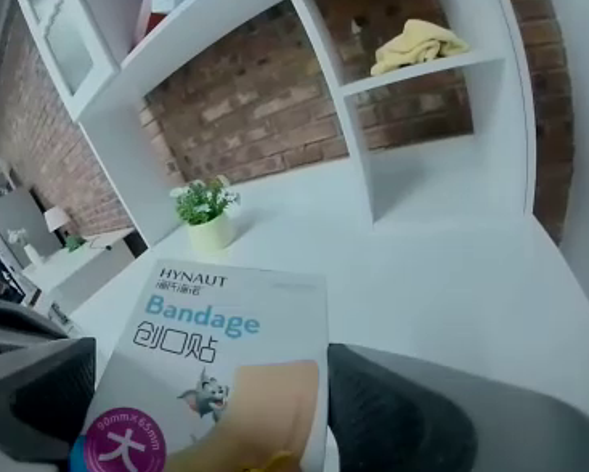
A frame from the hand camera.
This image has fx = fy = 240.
Euclidean the point at (244, 307)–the point at (162, 329) (millimetres):
33
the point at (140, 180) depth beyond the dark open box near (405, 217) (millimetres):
Dark open box not visible.
bandage box pixel:
(203, 431)
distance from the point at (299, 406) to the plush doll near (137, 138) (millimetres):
No plush doll in view.
